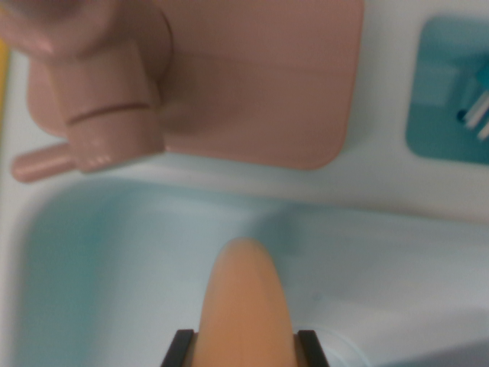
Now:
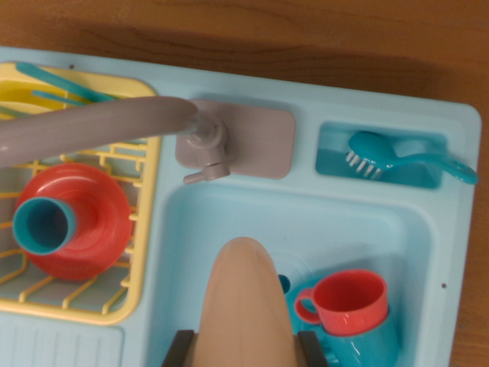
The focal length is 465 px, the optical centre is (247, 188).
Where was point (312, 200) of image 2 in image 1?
[372, 217]
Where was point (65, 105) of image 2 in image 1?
out of view
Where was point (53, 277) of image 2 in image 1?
out of view
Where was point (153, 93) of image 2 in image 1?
out of view
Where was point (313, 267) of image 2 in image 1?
[374, 357]
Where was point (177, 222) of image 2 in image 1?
[77, 266]
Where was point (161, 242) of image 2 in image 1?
[14, 328]
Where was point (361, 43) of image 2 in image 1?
out of view
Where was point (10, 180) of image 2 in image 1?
out of view
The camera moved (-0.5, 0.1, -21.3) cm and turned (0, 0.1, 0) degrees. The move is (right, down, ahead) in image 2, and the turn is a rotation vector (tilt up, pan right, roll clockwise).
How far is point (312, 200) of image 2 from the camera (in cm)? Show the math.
Same point in image 1: (372, 217)
Lens distortion: small
Corrected for the turn = (372, 217) rotated by (0, -0.1, 0) degrees = (371, 217)
Shift in x = 371 - 312 = 59 px
Pixels from centre = 371 - 247 = 124 px
Depth = (focal length * move right - pixels from centre * move ahead) / shift = (465 * (-0.5) - 124 * (-21.3)) / 59 = (-232.5 - (-2641.2)) / 59 = 2408.7 / 59 = 40.8 cm
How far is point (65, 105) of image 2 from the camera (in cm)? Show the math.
Same point in image 1: out of view, so can't triangulate
Estimated depth: about 34.3 cm
